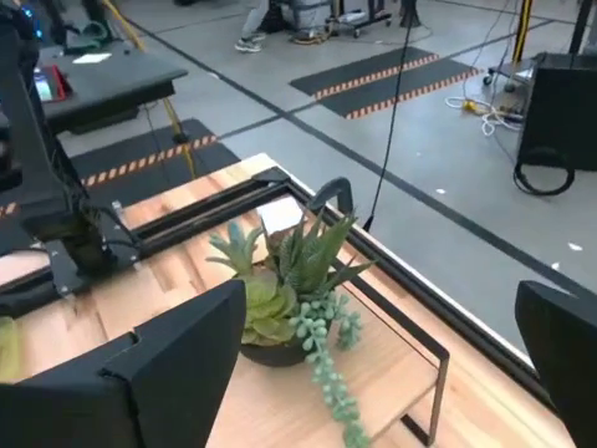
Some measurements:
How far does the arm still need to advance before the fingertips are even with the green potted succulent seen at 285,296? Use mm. 190 mm
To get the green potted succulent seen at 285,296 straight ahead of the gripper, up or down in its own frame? Down
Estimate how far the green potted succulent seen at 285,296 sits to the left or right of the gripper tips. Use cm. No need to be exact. Left: 6 cm
